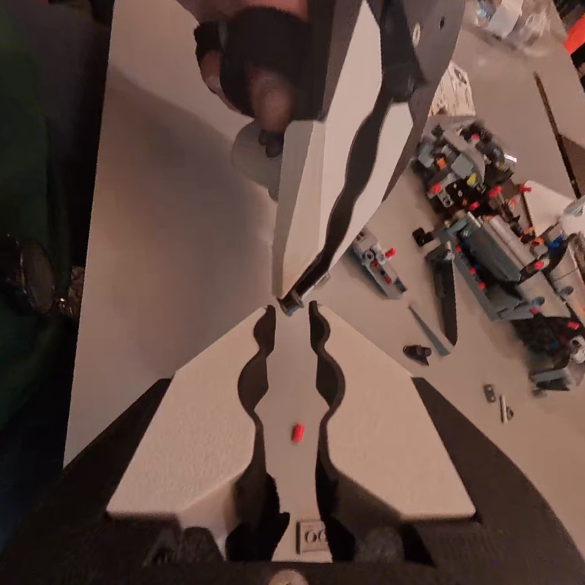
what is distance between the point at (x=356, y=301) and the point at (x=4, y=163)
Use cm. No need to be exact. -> 20cm
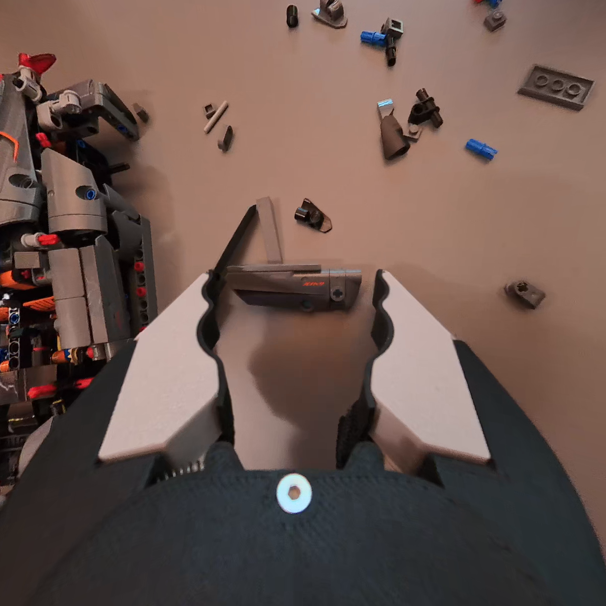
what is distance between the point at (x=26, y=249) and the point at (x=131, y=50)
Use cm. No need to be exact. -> 17cm
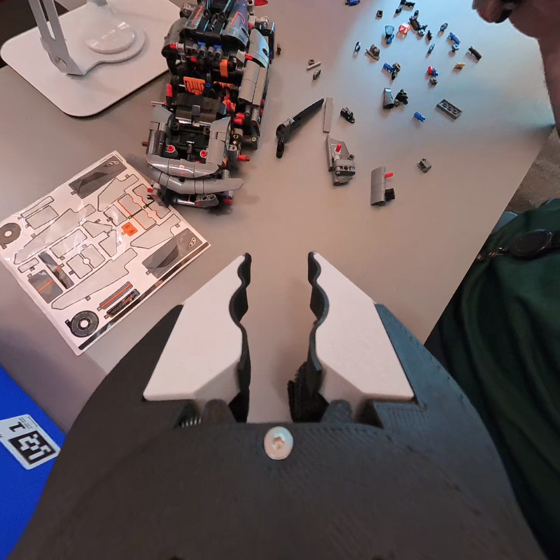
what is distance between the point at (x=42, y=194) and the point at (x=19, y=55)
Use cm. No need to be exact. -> 21cm
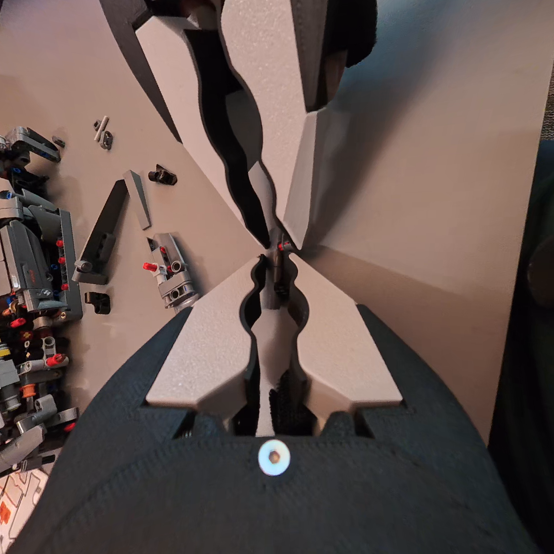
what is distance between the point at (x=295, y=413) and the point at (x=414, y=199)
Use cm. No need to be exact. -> 13cm
